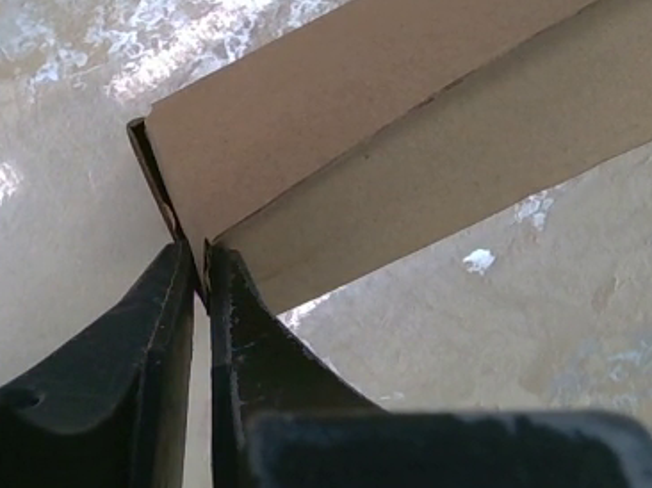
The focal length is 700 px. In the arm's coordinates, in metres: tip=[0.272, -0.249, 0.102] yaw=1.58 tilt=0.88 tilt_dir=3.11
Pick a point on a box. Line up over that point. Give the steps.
Box: pixel (627, 8)
Going straight down, the gripper lands at: (201, 228)
Gap right in the image ≈ 0.089 m
Gap up in the image ≈ 0.054 m
Image right, in the arm's axes = (cos(yaw), sin(yaw)) = (cos(1.58), sin(1.58)) = (-0.009, 1.000)
Image up, in the arm's axes = (-sin(yaw), cos(yaw)) = (-1.000, -0.009)
Move = gap right × image right + gap up × image up = 0.089 × (-0.009, 1.000) + 0.054 × (-1.000, -0.009) = (-0.055, 0.089) m
Target = tip + move = (0.272, -0.249) + (-0.055, 0.089) = (0.217, -0.160) m
Length of the move = √((-0.055)² + 0.089²) = 0.105 m
Lined up to begin with (within 0.02 m)? 0.105 ≥ 0.02, so no
